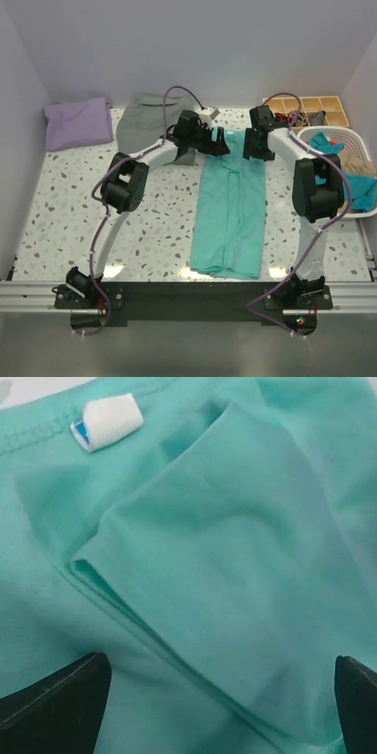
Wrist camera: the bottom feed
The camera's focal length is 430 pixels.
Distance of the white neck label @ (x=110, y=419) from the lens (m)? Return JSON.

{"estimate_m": 0.168}

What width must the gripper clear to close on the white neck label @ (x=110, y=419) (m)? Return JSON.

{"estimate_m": 0.017}

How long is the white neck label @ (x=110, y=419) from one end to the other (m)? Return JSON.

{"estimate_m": 0.029}

